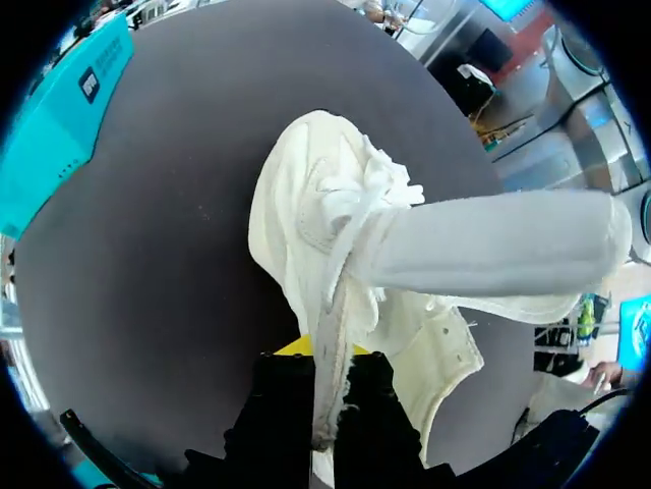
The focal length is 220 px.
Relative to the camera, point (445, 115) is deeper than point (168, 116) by 12.0 cm.
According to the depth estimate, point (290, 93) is 21.4 cm from the camera.
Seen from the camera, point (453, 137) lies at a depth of 28.0 cm.
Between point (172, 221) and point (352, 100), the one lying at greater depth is point (352, 100).
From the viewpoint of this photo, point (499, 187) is 29.9 cm away.
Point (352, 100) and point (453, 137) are 18.7 cm apart.
